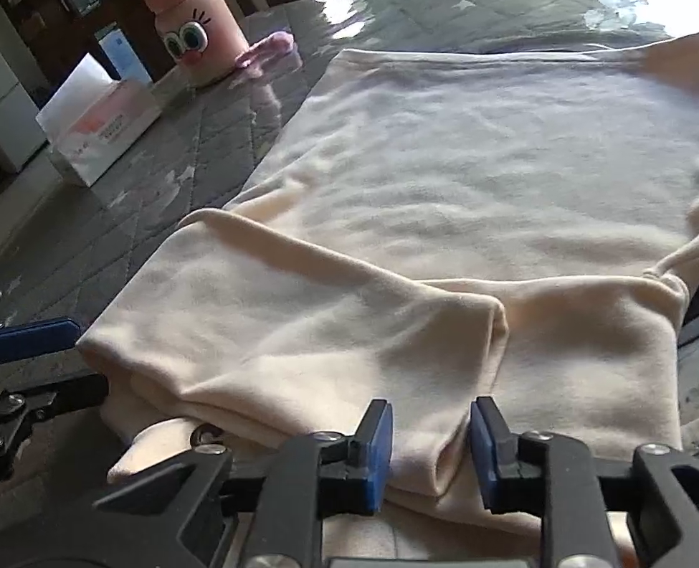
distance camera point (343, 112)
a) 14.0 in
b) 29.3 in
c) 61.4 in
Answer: a
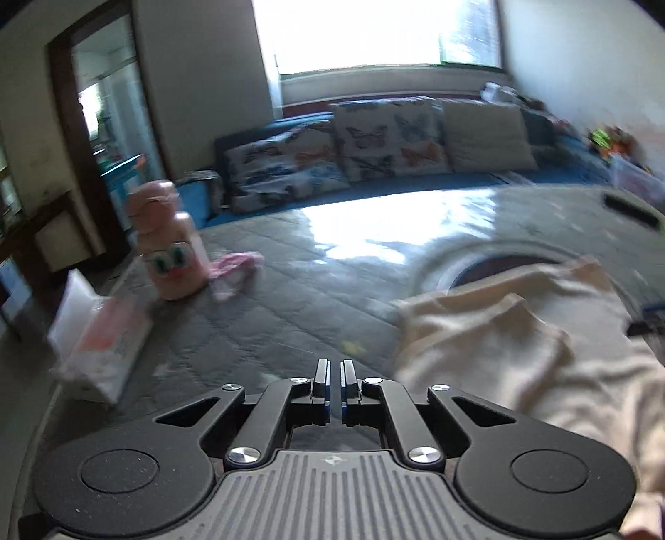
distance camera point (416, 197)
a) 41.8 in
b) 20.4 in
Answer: b
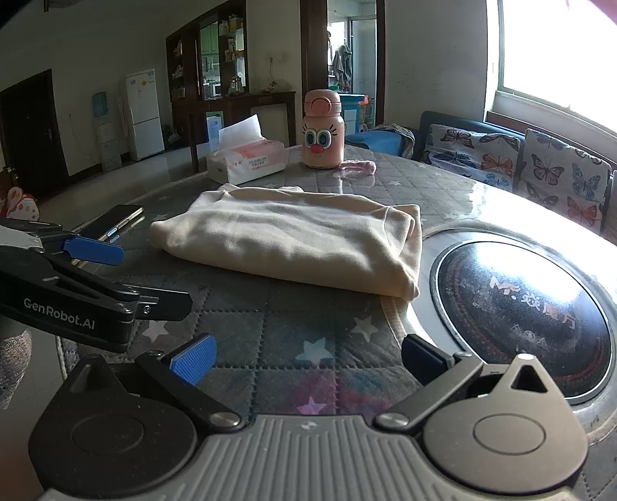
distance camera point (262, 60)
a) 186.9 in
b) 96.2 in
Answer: b
